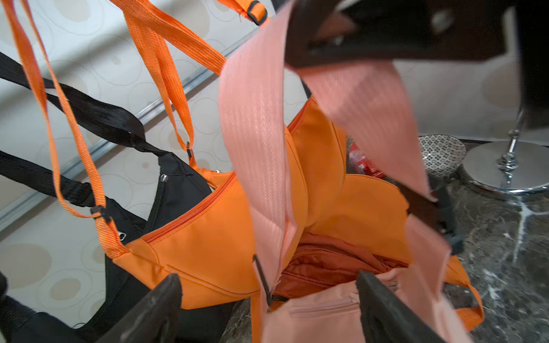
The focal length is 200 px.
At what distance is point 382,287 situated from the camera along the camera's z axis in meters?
0.08

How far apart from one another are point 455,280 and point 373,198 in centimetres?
16.3

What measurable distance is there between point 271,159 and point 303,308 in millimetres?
296

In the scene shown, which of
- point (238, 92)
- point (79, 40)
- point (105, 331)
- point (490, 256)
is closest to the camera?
point (238, 92)

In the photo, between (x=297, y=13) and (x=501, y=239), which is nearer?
(x=297, y=13)

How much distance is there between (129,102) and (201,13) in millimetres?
307

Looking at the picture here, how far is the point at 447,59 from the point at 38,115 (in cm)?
67.3

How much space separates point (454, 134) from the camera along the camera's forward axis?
0.61 meters

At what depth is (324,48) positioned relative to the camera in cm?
8.8

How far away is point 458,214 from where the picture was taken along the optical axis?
0.42m

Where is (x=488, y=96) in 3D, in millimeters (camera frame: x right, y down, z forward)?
(520, -171, 507)

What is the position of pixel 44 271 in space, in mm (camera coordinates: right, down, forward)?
(-563, 228, 482)

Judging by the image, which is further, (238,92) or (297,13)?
(238,92)

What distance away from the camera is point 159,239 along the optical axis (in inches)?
8.72

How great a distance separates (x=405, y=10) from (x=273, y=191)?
3.66 inches

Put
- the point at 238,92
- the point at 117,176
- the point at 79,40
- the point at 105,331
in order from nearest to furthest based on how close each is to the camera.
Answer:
1. the point at 238,92
2. the point at 105,331
3. the point at 79,40
4. the point at 117,176

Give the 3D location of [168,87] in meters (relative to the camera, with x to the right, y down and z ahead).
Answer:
(-0.152, -0.112, 0.285)

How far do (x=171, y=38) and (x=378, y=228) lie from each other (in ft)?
1.42

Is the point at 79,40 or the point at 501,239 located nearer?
the point at 501,239

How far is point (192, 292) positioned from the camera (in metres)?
0.23

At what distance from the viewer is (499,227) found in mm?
374

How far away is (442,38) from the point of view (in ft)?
0.22

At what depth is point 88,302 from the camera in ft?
1.81
